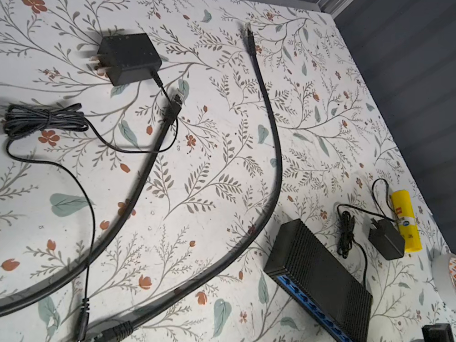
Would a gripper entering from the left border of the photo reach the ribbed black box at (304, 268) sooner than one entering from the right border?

no

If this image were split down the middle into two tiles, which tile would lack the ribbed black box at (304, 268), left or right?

left

